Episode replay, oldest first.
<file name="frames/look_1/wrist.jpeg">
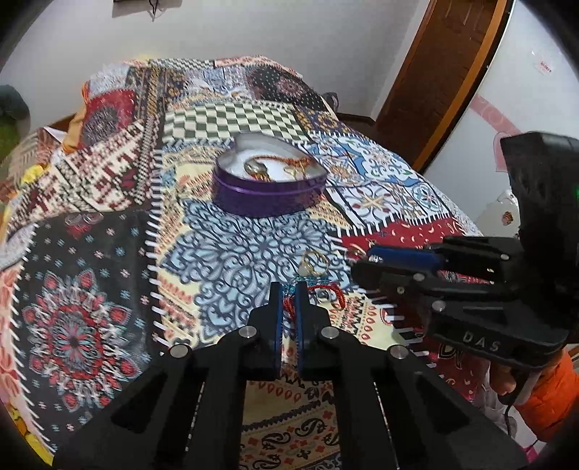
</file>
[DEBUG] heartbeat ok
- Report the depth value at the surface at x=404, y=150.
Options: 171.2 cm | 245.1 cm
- 171.2 cm
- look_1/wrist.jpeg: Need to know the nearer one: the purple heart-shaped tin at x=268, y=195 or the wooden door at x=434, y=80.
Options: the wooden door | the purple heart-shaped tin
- the purple heart-shaped tin
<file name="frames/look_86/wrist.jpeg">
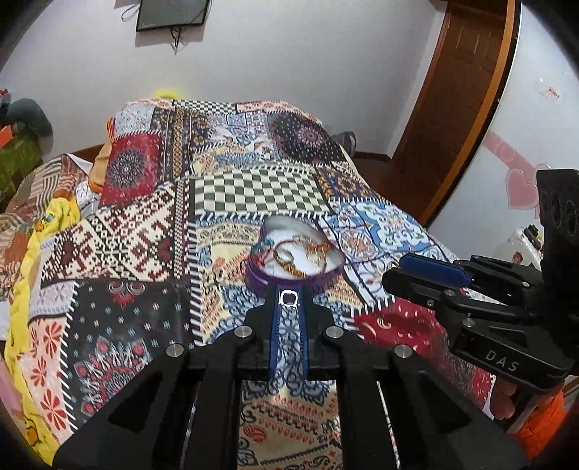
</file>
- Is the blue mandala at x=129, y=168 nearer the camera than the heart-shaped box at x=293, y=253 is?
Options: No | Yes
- No
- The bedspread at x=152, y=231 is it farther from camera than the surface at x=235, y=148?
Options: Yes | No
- No
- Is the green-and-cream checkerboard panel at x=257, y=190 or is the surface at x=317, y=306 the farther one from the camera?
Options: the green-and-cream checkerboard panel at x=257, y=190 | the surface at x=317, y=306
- the green-and-cream checkerboard panel at x=257, y=190
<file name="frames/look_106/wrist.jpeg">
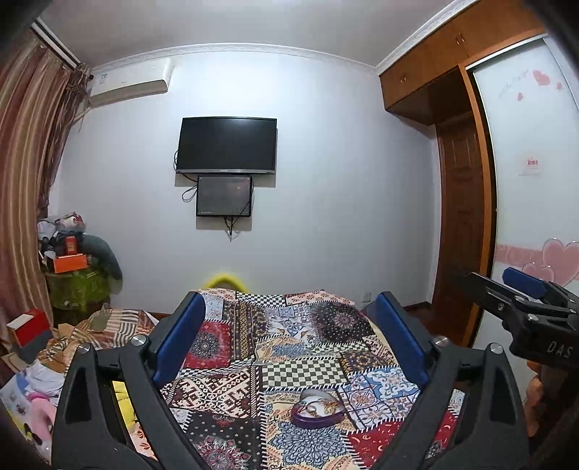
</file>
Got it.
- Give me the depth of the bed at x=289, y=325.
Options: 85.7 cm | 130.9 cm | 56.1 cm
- 85.7 cm
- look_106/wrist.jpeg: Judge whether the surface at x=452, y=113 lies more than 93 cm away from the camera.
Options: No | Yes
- Yes
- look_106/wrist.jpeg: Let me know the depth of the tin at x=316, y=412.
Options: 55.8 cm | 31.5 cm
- 31.5 cm
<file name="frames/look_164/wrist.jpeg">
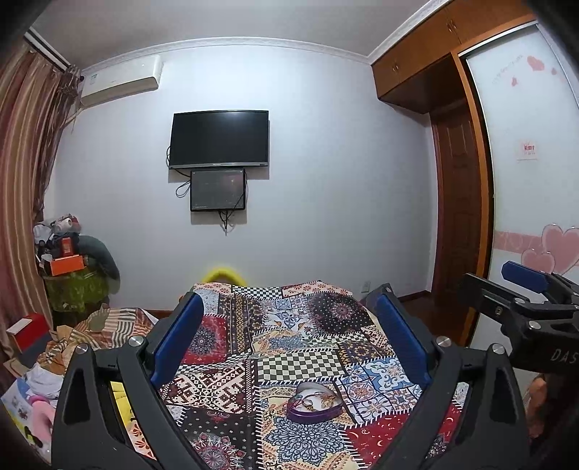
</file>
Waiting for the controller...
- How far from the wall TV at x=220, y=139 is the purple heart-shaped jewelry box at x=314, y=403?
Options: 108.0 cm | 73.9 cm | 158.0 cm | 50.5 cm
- 158.0 cm
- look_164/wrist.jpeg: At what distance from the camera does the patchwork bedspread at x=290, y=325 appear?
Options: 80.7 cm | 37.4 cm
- 80.7 cm
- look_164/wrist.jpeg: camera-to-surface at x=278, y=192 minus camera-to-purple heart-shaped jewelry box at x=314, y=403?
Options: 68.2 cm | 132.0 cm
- 132.0 cm
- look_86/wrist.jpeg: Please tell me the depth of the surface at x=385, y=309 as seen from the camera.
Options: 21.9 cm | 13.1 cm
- 21.9 cm
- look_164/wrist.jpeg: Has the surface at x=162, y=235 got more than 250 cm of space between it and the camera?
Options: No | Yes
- No
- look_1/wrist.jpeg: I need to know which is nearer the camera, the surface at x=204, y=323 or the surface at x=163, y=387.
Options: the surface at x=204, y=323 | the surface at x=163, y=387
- the surface at x=163, y=387
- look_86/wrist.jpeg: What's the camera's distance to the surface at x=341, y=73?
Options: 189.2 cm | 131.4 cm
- 131.4 cm
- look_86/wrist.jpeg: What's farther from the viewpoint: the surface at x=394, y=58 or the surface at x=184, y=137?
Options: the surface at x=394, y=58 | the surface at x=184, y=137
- the surface at x=394, y=58
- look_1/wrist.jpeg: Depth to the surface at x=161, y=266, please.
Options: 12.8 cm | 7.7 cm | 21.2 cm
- 12.8 cm
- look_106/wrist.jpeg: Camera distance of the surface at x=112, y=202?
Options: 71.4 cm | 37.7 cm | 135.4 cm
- 135.4 cm
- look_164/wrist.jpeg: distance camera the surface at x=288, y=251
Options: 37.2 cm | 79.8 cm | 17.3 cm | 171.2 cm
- 171.2 cm
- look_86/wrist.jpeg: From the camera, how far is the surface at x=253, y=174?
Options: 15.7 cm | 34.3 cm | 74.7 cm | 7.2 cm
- 34.3 cm
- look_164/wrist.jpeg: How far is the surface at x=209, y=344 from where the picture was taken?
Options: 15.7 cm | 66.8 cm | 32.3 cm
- 66.8 cm
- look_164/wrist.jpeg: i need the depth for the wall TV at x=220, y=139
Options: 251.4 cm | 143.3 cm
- 143.3 cm
